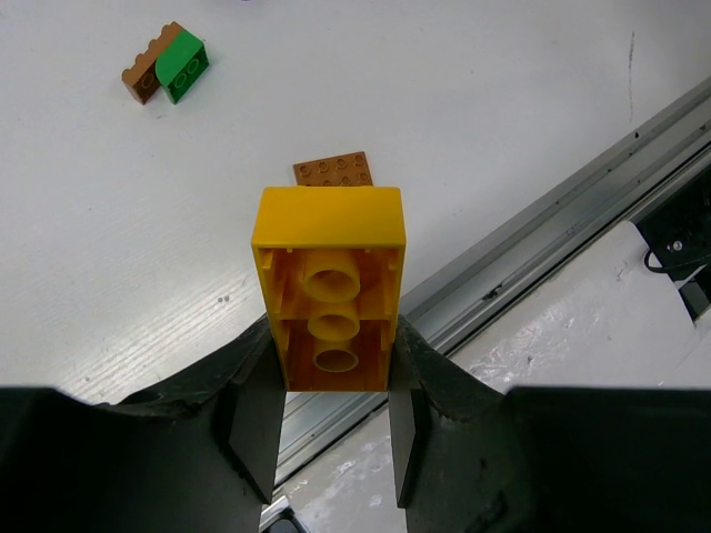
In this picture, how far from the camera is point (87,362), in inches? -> 13.0
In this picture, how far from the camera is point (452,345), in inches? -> 15.6
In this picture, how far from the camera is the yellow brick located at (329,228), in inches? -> 3.6
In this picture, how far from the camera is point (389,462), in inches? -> 14.3
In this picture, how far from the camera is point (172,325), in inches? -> 13.6
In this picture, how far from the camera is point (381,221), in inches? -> 3.7
